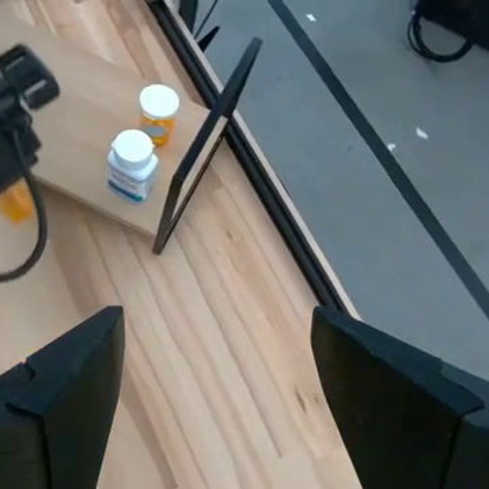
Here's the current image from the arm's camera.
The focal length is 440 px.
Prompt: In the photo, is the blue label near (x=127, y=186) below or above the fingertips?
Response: above

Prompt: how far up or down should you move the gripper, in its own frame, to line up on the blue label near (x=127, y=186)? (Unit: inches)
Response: down by 2.2 in

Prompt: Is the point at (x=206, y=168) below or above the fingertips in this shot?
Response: above

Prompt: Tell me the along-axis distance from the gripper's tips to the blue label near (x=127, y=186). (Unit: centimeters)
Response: 38.9 cm

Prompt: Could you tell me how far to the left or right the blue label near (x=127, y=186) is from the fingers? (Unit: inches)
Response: left by 2.8 in

